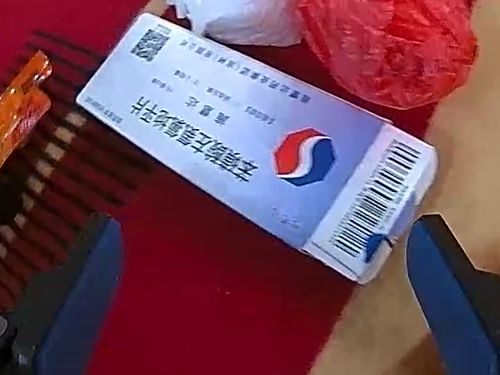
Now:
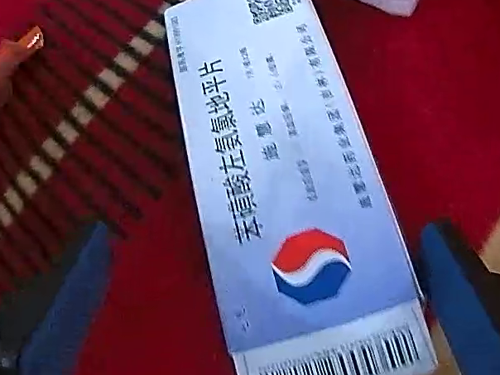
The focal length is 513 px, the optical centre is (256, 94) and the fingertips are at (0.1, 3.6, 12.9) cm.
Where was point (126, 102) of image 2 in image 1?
[80, 152]
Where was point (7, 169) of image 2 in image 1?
out of view
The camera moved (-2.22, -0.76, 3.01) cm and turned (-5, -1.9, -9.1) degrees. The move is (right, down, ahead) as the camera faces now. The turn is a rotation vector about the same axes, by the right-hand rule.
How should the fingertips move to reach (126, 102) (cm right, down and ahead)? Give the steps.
In image 1: (80, 152)
Lens distortion: too large to triangulate
Estimated depth ≈ 17.3 cm
Right of the camera = (x − centre x) × depth / focal length = (126 − 256) × 17.3 / 513 = -4.4 cm
Down from the camera = (y − centre y) × depth / focal length = (102 − 94) × 17.3 / 513 = 0.3 cm
Offset = (right, down, depth) − fingertips = (-4.4, 0.3, 17.3) − (0.1, 3.6, 12.9) = (-4.5, -3.3, 4.4) cm
Would the fingertips close on that exact spot? no
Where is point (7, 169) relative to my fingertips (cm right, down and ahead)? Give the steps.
In image 1: out of view, so can't triangulate
Estimated depth ≈ 17.3 cm
Right of the camera ≈ -9.3 cm
Down from the camera ≈ 2.8 cm
Offset = (right, down, depth) − fingertips = (-9.3, 2.8, 17.3) − (0.1, 3.6, 12.9) = (-9.4, -0.8, 4.4) cm
Would the fingertips close on that exact spot? no
